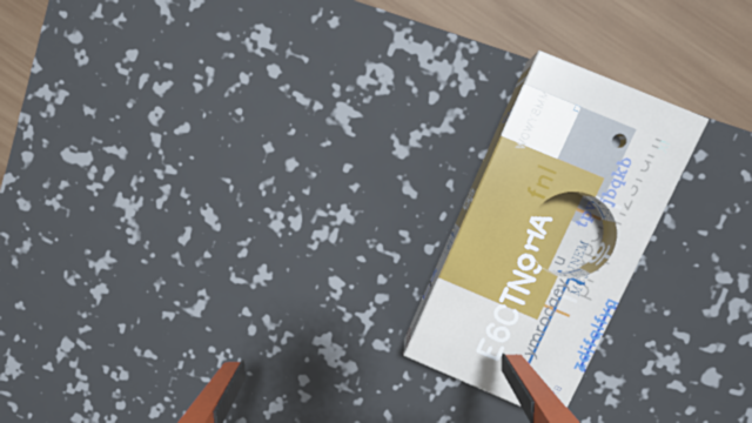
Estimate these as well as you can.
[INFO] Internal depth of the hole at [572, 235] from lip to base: 0.4 in
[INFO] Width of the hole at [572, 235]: 1.1 in
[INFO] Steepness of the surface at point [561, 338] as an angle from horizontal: 0°
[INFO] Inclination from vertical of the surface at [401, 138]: 90°
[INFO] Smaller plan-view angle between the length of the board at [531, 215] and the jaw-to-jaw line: 66°
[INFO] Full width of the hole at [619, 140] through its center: 0.2 in
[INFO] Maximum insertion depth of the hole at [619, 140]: 0.2 in
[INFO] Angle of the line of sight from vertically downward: 6°
